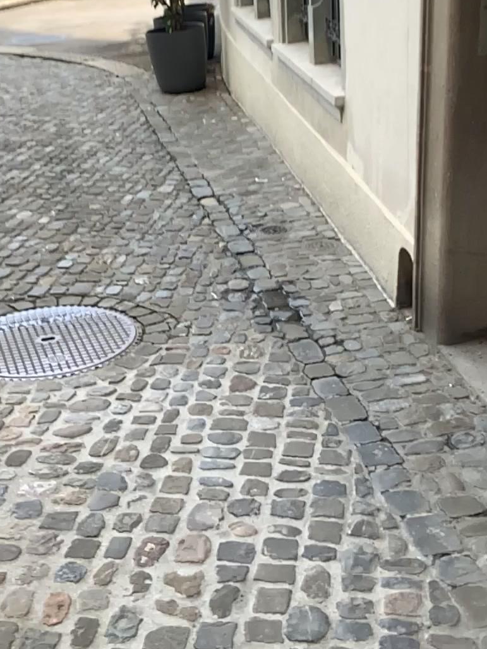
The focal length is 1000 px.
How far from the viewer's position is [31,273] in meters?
4.67

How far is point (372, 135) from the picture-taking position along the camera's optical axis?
433cm

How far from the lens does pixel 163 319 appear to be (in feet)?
13.4

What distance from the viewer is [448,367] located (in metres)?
3.56

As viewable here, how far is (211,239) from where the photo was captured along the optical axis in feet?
16.3

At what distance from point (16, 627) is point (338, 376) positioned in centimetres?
156

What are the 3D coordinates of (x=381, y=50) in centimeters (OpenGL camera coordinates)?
(58, 116, -417)

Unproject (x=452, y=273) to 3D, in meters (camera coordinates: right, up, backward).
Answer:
(0.76, 0.19, -3.62)

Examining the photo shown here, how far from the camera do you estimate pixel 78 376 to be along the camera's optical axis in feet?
11.9

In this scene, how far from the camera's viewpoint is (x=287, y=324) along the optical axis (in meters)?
3.99

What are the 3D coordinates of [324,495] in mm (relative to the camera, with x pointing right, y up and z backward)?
(231, -483, -2850)

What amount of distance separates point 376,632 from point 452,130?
1812 mm

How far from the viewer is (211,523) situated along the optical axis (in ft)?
8.98

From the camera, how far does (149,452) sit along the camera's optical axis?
3099 millimetres
